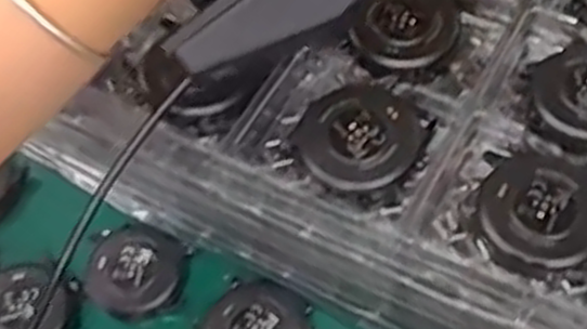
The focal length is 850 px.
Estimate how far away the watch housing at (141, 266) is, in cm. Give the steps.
Edge pixels: (85, 272), (186, 272)
Physical size ≈ 4.7 cm
Size in the image = 186 - 85 = 101 px
Depth = focal length · physical size / size in the image = 850 · 4.7 / 101 = 39.6 cm
